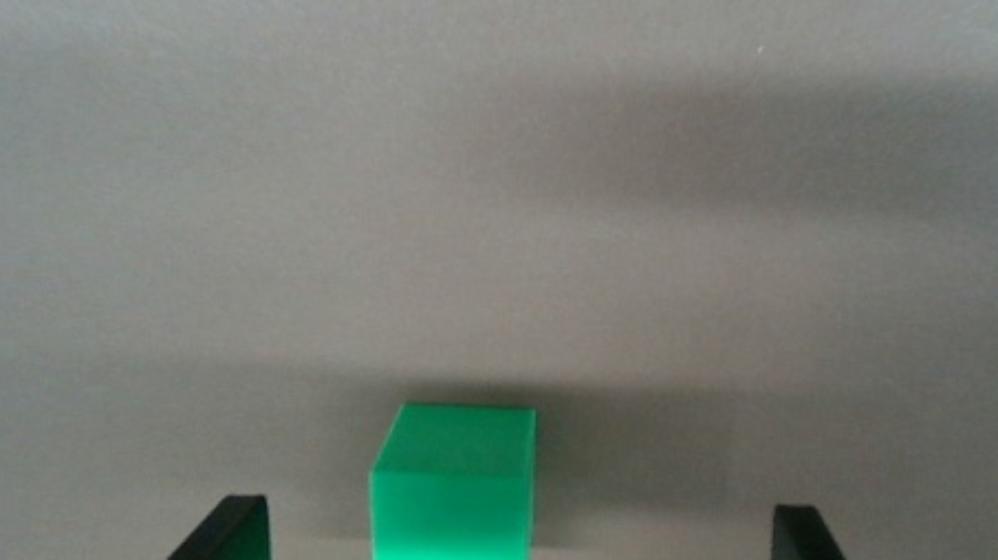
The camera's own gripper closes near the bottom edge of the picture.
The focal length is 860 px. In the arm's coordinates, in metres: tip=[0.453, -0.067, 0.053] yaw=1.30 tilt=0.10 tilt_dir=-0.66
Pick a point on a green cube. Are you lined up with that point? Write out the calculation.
Green cube: at (452, 508)
Spot straight below the gripper: (531, 504)
Offset right in the image ≈ -0.016 m
Offset up in the image ≈ 0.000 m
Image right, in the arm's axes = (cos(yaw), sin(yaw)) = (cos(1.30), sin(1.30)) = (0.267, 0.964)
Image up, in the arm's axes = (-sin(yaw), cos(yaw)) = (-0.964, 0.267)
Move = offset right × image right + offset up × image up = -0.016 × (0.267, 0.964) + 0.000 × (-0.964, 0.267) = (-0.004, -0.015) m
Goal = tip + move = (0.453, -0.067) + (-0.004, -0.015) = (0.449, -0.082) m
Distance to move = √((-0.004)² + (-0.015)²) = 0.016 m
Lined up (within 0.02 m)? 0.016 < 0.02, so yes
